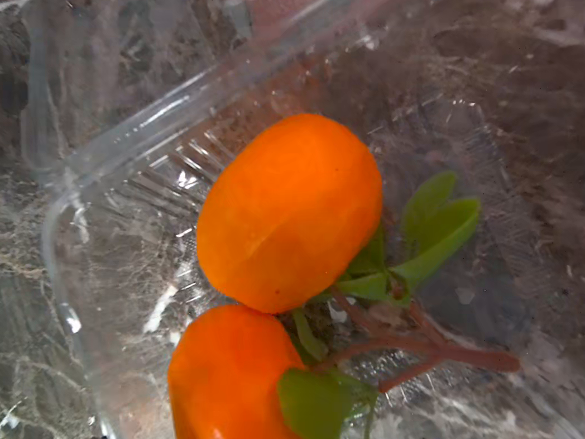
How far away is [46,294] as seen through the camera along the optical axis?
0.609ft

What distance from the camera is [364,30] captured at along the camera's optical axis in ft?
0.541

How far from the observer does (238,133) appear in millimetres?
172

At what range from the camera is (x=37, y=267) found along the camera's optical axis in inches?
7.41

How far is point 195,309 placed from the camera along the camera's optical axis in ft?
0.552

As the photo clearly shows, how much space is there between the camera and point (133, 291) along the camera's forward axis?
17.5 cm

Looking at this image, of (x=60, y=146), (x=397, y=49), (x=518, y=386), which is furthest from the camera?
(x=60, y=146)

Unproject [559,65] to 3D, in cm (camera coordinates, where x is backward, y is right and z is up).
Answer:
(-14.9, 9.5, 5.1)

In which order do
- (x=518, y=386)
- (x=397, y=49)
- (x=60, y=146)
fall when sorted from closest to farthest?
(x=518, y=386) < (x=397, y=49) < (x=60, y=146)

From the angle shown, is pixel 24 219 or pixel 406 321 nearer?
pixel 406 321

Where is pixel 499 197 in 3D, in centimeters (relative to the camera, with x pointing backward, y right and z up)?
(-14.9, 7.6, 0.7)

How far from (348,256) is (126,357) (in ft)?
0.404

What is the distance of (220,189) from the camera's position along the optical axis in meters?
0.122

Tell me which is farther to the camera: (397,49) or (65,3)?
(65,3)

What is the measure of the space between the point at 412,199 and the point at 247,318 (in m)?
0.078

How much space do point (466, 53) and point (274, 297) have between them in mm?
116

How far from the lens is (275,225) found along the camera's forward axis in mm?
111

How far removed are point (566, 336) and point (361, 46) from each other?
5.04 inches

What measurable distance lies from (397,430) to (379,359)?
2.6cm

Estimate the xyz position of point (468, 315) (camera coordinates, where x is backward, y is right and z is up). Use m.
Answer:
(-0.147, 0.065, -0.034)

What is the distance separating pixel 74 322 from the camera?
0.180 metres

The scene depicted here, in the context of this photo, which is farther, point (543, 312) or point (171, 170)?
point (171, 170)

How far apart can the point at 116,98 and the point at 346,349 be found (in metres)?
0.158
